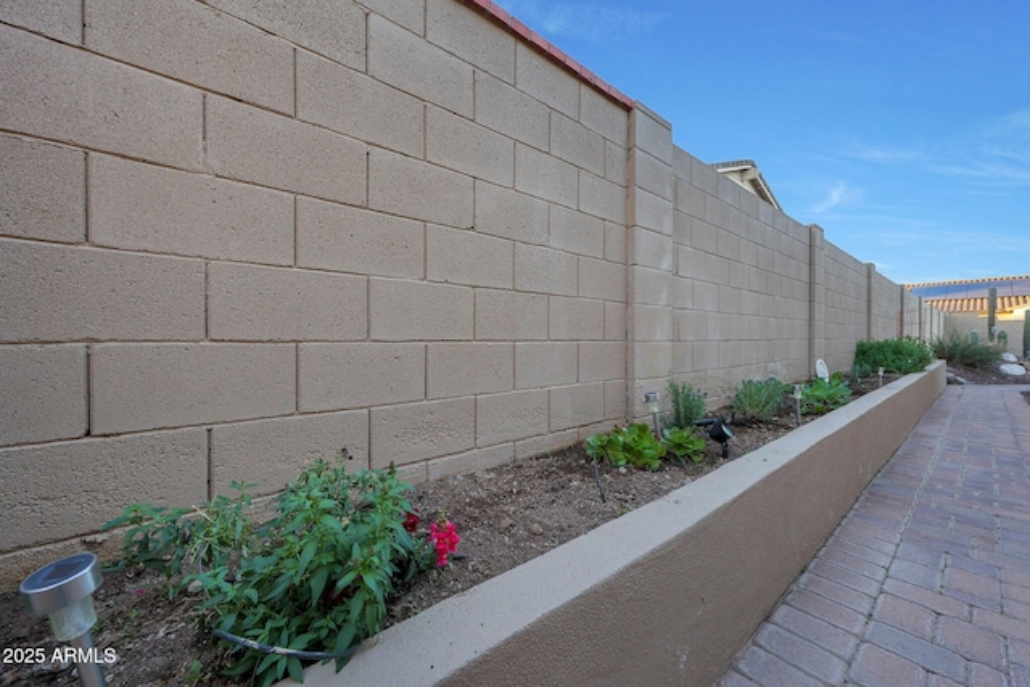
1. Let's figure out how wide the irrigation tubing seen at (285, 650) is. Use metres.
About 0.011 metres.
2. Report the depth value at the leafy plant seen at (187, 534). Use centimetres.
About 102.1 centimetres.
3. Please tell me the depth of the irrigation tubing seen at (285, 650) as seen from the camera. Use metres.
About 0.909 metres.
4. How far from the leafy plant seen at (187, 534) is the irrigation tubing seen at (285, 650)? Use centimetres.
About 29.6 centimetres.
